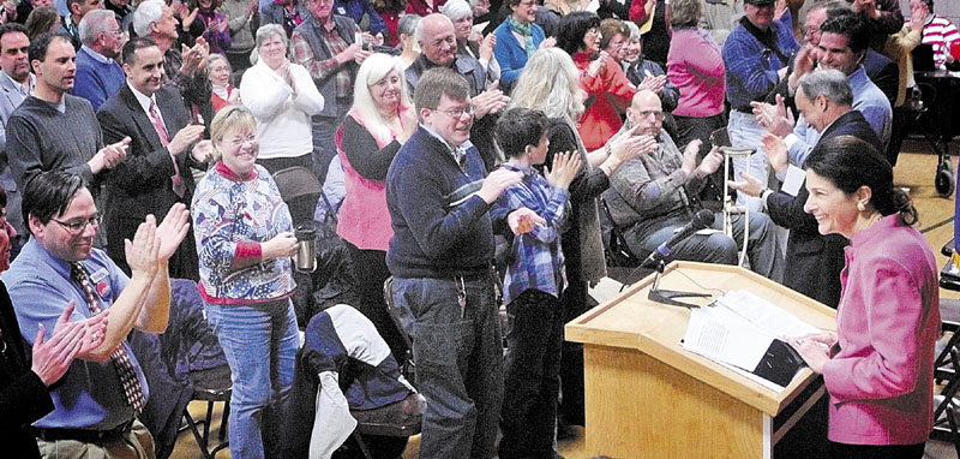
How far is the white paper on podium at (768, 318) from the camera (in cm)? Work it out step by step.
Edges: (715, 303), (822, 332)
True size parallel to the image plane ≈ 36.5 cm
Size in pixels = √((822 − 715)² + (332 − 303)²) = 111 px
Focal length ≈ 1190 px
Distance from the camera = focal length × true size / size in pixels = 1190 × 36.5 / 111 = 391.3 cm
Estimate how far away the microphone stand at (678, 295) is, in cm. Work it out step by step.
Edges: (658, 263), (710, 297)
True size parallel to the image plane ≈ 22.4 cm
Size in pixels = √((710 − 658)² + (297 − 263)²) = 62 px
Distance from the camera = focal length × true size / size in pixels = 1190 × 22.4 / 62 = 429.9 cm
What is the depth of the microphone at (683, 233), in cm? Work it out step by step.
Edges: (648, 266), (711, 210)
True size parallel to the image plane ≈ 29.1 cm
Size in pixels = √((711 − 648)² + (266 − 210)²) = 84 px
Distance from the camera = focal length × true size / size in pixels = 1190 × 29.1 / 84 = 412.2 cm
